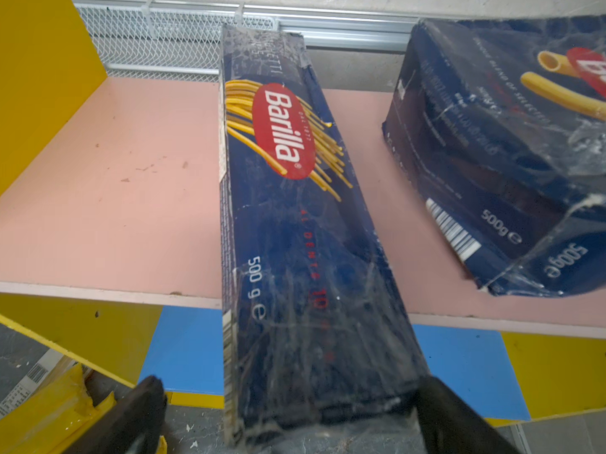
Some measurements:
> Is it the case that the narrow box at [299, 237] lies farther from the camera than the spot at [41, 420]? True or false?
false
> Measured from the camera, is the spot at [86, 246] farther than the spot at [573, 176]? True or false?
true
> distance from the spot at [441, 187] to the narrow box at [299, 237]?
My estimate is 86 millimetres.
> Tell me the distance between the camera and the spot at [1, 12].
166 millimetres or so.
